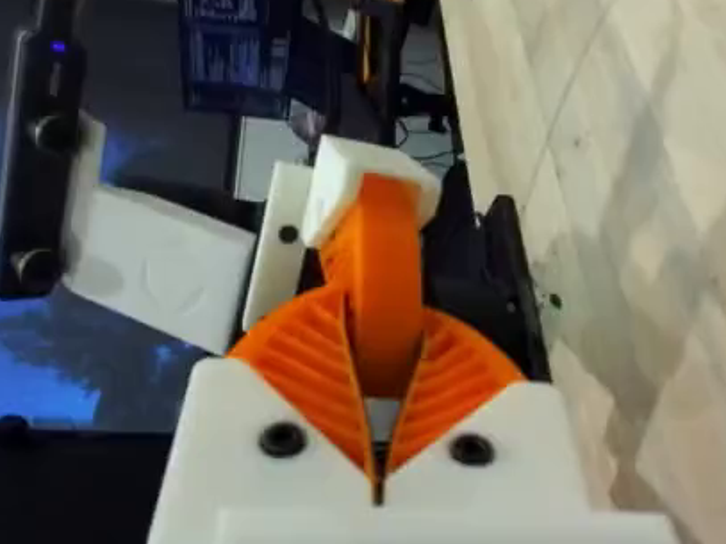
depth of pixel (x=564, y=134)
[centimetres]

approximately 42.4 centimetres

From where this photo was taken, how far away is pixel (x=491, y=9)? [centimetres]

approximately 58.0 centimetres

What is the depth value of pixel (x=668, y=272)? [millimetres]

approximately 312 millimetres

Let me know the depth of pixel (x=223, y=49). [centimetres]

approximately 218.7 centimetres

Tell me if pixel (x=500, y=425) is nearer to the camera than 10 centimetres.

no

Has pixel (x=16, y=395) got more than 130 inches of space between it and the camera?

no

